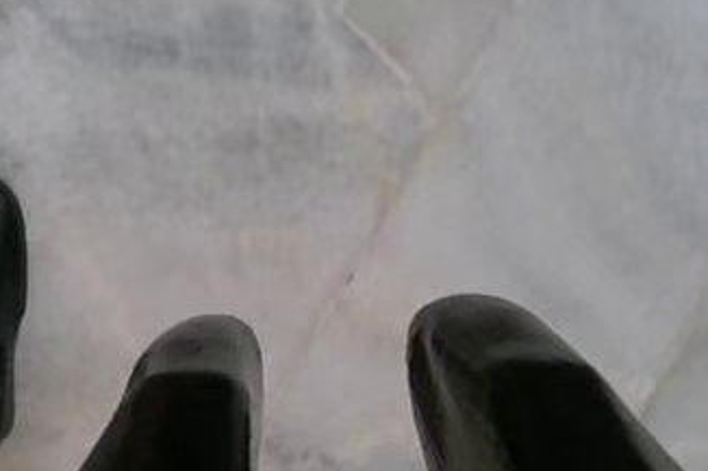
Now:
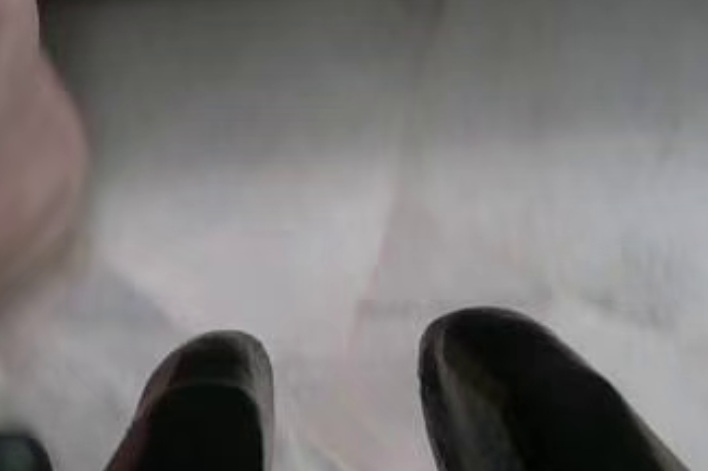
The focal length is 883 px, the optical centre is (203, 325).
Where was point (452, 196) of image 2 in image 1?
out of view
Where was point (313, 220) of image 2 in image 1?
out of view
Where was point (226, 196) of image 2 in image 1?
out of view
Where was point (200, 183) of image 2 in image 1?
out of view
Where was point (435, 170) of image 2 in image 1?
out of view
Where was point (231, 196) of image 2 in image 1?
out of view
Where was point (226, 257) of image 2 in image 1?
out of view
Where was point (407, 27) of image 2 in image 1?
out of view
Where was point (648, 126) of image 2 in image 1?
out of view
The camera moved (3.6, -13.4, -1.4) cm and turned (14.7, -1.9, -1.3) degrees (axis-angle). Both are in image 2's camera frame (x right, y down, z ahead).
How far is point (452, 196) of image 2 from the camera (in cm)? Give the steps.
In image 1: out of view, so can't triangulate
Depth by eye ~ 65.2 cm
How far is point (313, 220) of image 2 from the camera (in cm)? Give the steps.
In image 1: out of view, so can't triangulate
Depth by eye ~ 63.8 cm
